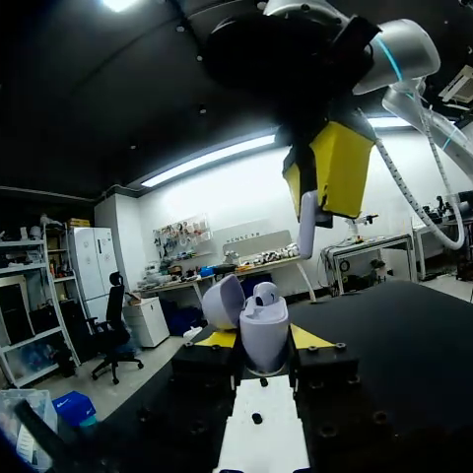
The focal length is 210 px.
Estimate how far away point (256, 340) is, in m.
0.083
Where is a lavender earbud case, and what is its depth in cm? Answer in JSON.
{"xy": [263, 332], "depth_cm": 8.2}
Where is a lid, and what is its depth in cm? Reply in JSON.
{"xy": [224, 301], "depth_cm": 8.8}
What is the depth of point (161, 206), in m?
3.447
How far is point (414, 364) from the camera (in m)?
0.212
